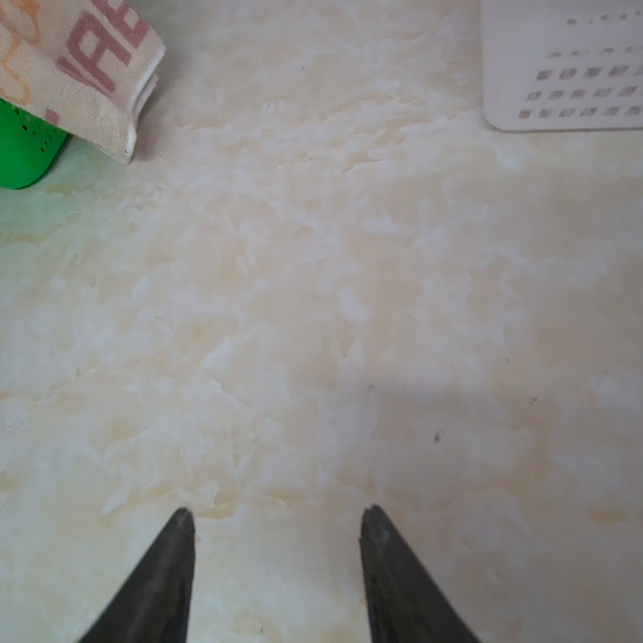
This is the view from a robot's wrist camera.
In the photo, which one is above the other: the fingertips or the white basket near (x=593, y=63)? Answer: The white basket near (x=593, y=63) appears above the fingertips in the photo.
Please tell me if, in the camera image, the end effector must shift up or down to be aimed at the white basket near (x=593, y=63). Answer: Shift up, then it points at the white basket.
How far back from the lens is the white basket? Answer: It's about 177 millimetres away.
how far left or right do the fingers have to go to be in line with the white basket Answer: Estimate: 160 millimetres right.
